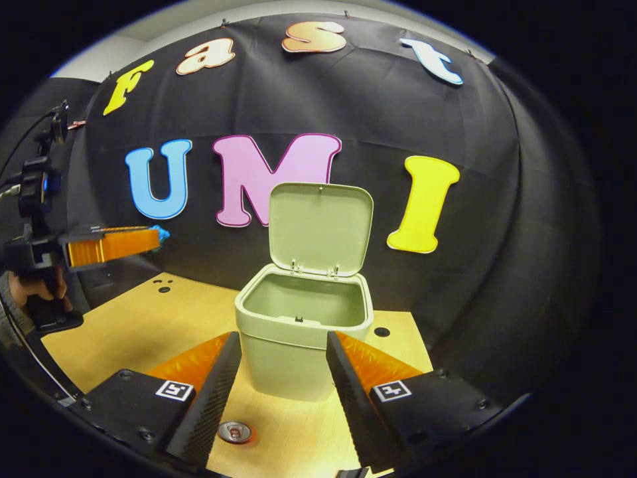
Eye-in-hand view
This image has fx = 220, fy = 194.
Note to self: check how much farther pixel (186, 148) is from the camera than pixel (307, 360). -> The range offset of pixel (186, 148) beyond pixel (307, 360) is 24 centimeters.
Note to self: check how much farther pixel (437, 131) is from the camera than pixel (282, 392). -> The range offset of pixel (437, 131) beyond pixel (282, 392) is 13 centimeters.
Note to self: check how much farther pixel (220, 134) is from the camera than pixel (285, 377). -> Behind pixel (285, 377), at a greater camera distance, sits pixel (220, 134), by 21 centimeters.
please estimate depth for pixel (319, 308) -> Measured from the camera, pixel (319, 308) is 47 centimeters away.
